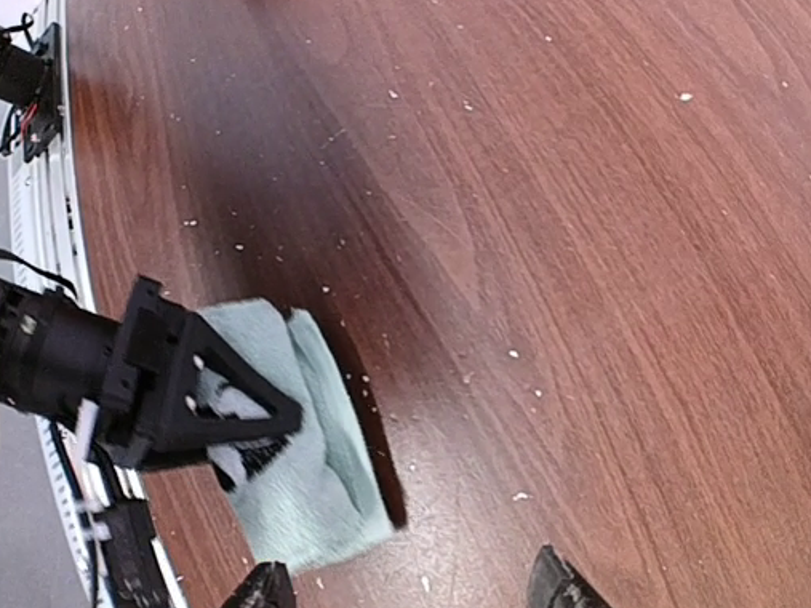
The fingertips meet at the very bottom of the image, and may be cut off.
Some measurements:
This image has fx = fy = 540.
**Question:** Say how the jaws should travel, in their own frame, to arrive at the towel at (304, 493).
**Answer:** 4.9 cm to the left, 9.6 cm down and 12.5 cm forward

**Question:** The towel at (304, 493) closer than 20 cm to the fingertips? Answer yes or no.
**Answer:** yes

